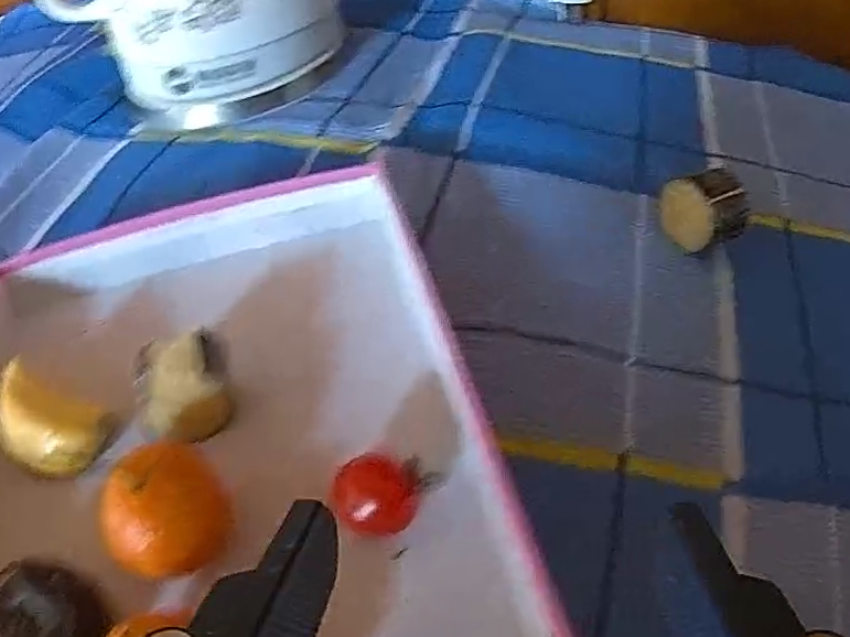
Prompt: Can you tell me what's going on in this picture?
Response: An open gripper hovers over a table with a checked cloth, where a pink-rimmed tray holds a tomato, an orange fruit and other items, while a short wooden-looking cylinder and a white container with markings sit outside it.

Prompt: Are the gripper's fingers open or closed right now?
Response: The gripper is open, with its two dark fingers spread well apart.

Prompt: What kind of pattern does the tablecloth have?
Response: It has a plaid pattern of large blue and greyish checks crossed by dark, pale and yellow lines.

Prompt: Not the length, the width: how wide is the small tomato at (375, 494)?
Response: I'd put it at 0.03 meters.

Prompt: What's the depth of the small tomato at (375, 494) in this frame?
Response: 0.19 meters or so.

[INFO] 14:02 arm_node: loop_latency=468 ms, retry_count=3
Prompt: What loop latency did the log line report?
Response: The log line reported a loop latency of 468 ms.

